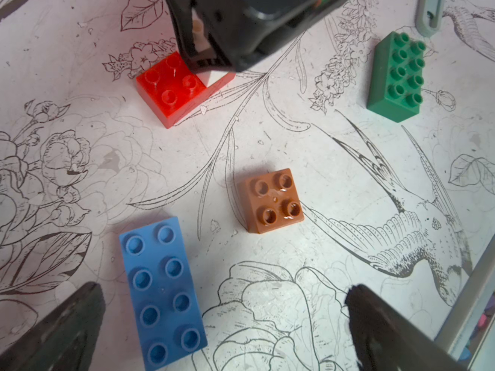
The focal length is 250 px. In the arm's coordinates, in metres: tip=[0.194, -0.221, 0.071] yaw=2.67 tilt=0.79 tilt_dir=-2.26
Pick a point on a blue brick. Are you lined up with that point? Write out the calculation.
Blue brick: pixel (167, 313)
Going straight down, the gripper lands at: (204, 274)
Offset right in the image ~ -0.022 m
Offset up in the image ~ -0.014 m
Image right, in the arm's axes = (cos(yaw), sin(yaw)) = (cos(2.67), sin(2.67)) = (-0.891, 0.454)
Image up, in the arm's axes = (-sin(yaw), cos(yaw)) = (-0.454, -0.891)
Move = offset right * image right + offset up * image up = -0.022 * (-0.891, 0.454) + (-0.014) * (-0.454, -0.891) = (0.026, 0.002) m
Goal = tip + move = (0.194, -0.221) + (0.026, 0.002) = (0.220, -0.219) m
Distance to move = sqrt(0.026**2 + 0.002**2) = 0.026 m
Lined up (within 0.02 m)? 0.026 >= 0.02, so no
